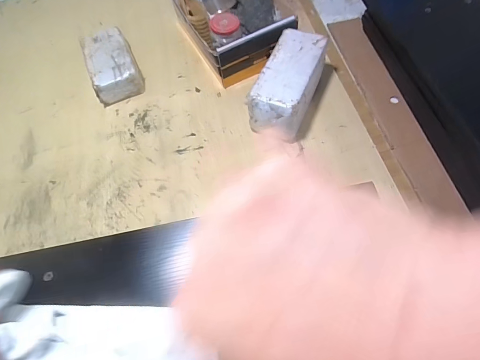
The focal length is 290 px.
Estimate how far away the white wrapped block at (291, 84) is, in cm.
62.6
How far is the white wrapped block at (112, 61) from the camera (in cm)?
73.5
